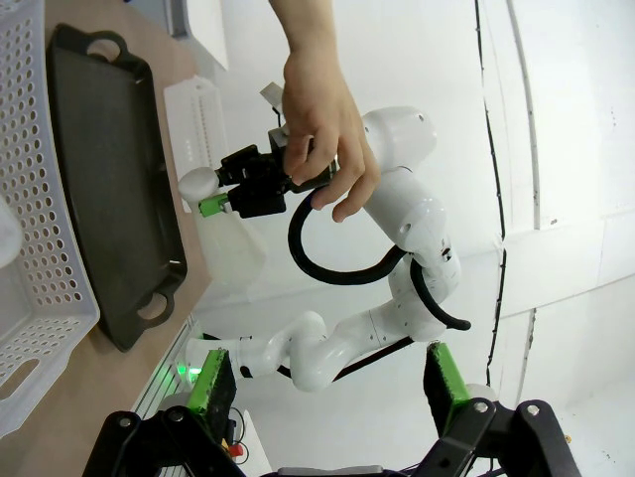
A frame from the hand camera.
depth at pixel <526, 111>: 1381 millimeters
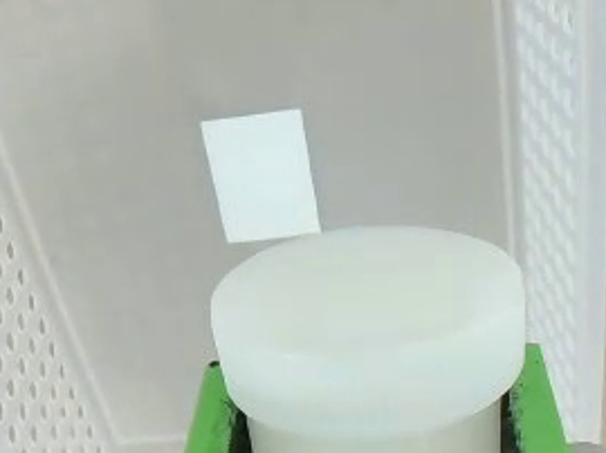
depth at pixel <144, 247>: 305 millimeters
